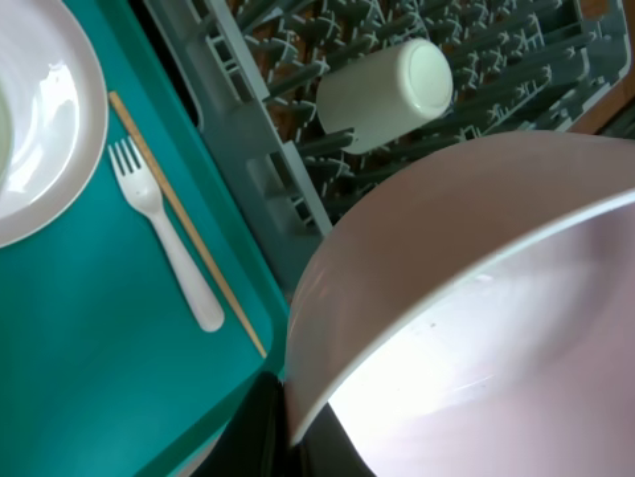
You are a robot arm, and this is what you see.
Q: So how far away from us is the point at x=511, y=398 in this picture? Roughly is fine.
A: around 14 centimetres
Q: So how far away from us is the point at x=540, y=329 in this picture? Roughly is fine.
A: around 13 centimetres
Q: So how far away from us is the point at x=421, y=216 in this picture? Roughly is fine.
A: around 8 centimetres
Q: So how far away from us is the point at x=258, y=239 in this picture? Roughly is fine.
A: around 35 centimetres
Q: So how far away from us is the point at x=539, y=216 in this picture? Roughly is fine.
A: around 6 centimetres
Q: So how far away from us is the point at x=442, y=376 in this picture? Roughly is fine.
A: around 13 centimetres
